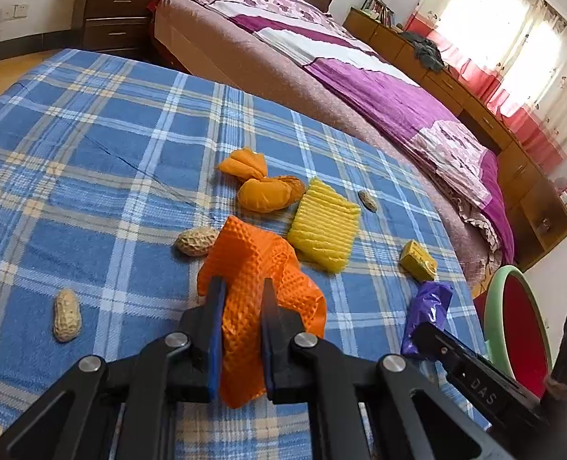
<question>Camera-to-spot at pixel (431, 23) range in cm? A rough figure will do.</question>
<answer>231</answer>
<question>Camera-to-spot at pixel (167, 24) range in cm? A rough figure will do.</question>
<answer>105</answer>
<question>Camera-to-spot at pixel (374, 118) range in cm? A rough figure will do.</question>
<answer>78</answer>
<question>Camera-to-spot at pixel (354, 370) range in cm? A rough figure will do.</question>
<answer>7</answer>
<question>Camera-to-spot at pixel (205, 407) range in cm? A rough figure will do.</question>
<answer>12</answer>
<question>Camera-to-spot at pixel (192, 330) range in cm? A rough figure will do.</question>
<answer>8</answer>
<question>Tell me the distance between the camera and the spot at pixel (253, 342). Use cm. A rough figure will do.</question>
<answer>10</answer>
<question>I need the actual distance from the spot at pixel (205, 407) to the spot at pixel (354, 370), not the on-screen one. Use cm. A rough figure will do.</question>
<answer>9</answer>
